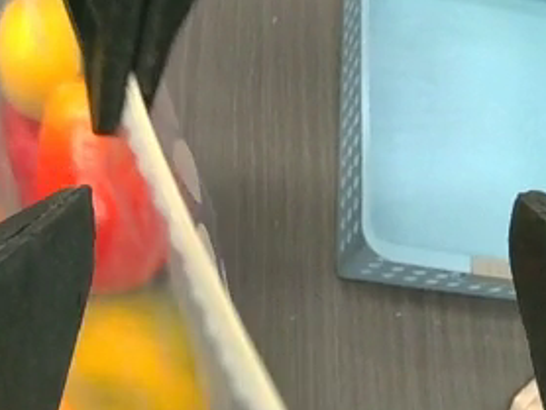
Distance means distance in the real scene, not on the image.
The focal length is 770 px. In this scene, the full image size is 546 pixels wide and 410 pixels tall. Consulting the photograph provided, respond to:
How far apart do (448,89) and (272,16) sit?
14.6 cm

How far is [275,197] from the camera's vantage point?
519 millimetres

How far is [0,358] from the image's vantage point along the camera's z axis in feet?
0.357

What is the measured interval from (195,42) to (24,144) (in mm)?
285

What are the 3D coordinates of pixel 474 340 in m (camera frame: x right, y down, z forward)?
(0.132, 0.088, 0.511)

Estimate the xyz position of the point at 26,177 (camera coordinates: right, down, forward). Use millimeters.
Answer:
(-89, -10, 284)

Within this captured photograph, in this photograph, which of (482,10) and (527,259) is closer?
(527,259)

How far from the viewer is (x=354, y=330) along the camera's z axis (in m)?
0.496

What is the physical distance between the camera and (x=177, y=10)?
23.0 cm

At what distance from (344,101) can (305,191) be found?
6.9 cm

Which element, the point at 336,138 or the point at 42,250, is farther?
the point at 336,138

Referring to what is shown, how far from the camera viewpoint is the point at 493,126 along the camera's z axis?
0.577 m

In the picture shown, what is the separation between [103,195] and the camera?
25.8 centimetres

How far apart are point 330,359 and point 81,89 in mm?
276

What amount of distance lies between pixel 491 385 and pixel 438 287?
2.77 inches

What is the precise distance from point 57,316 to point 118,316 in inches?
5.79

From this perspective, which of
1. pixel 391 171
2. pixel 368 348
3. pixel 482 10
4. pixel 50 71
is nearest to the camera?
pixel 50 71

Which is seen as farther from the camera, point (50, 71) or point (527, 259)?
point (50, 71)

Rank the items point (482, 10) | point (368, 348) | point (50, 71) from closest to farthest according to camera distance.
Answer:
point (50, 71) < point (368, 348) < point (482, 10)

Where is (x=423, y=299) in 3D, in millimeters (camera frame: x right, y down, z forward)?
(99, 61, 514)

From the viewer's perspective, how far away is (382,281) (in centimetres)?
50.5

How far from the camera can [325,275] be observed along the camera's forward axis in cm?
50.6

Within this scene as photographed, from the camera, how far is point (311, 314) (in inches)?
19.45
